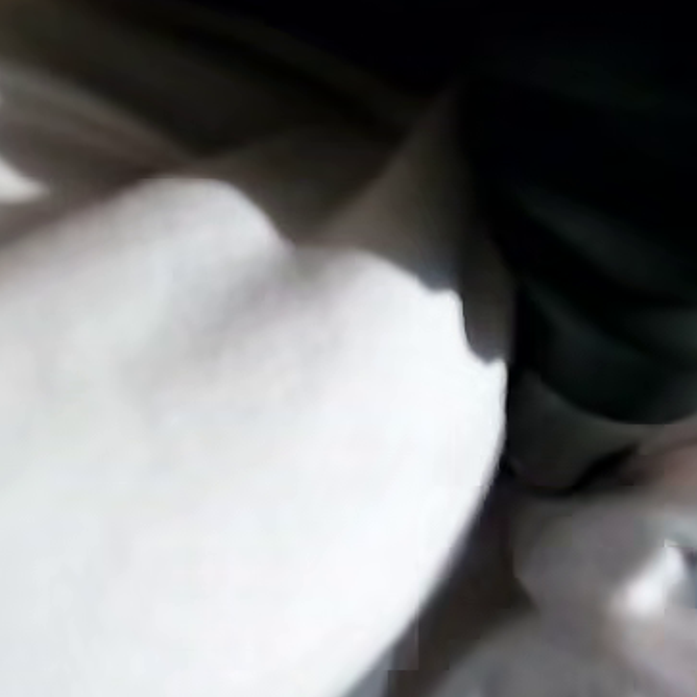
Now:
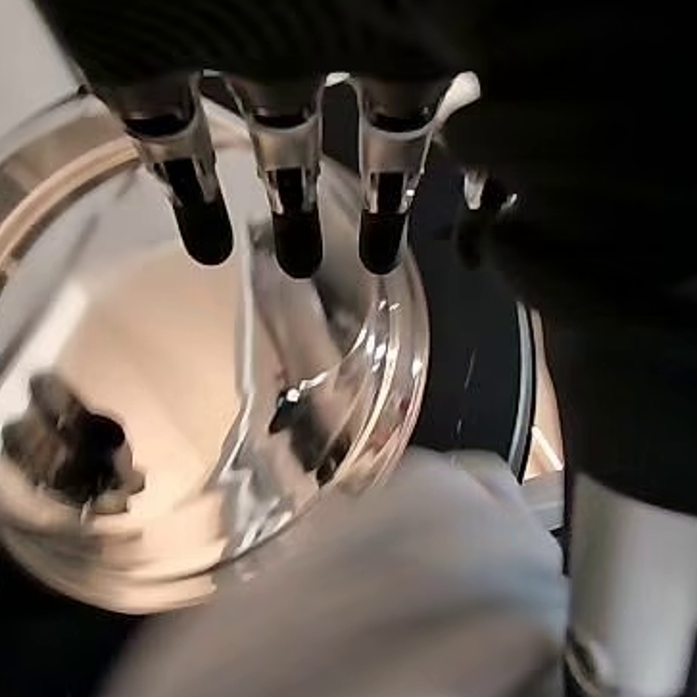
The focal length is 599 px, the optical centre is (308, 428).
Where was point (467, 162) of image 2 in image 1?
on the gripper
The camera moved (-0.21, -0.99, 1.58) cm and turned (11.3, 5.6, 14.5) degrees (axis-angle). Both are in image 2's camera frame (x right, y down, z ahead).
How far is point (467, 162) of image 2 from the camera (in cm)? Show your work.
Same point in image 1: it moves with the camera, so can't triangulate
Estimated depth ≈ 6.2 cm
